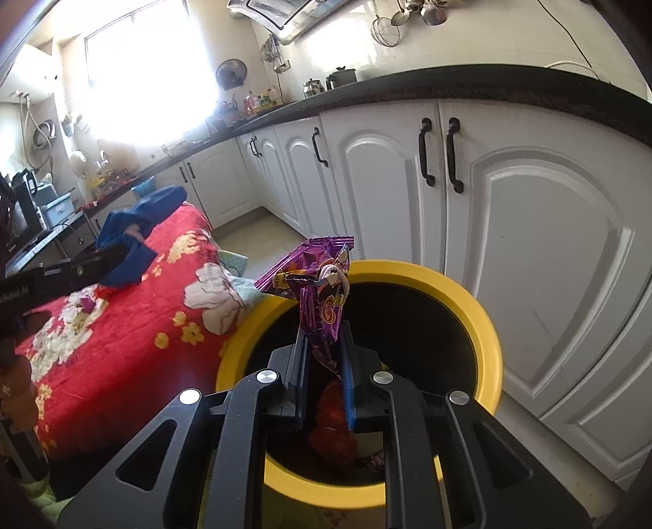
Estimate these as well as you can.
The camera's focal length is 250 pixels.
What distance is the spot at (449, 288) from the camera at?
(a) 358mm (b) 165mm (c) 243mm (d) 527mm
(c) 243mm
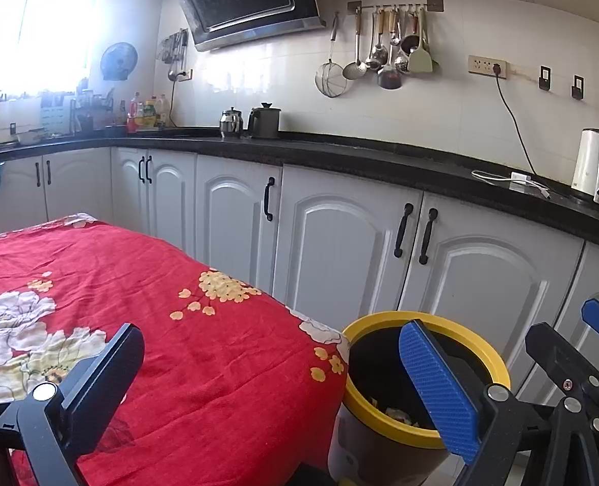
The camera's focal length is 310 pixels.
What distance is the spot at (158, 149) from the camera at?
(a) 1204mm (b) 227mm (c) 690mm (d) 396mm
(a) 1204mm
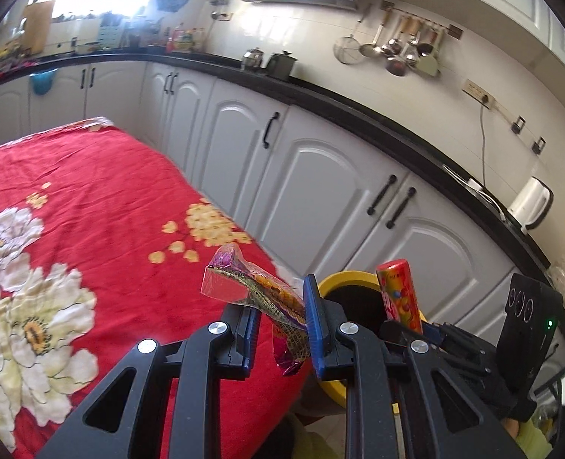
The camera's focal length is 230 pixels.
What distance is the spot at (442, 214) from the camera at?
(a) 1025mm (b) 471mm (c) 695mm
(b) 471mm
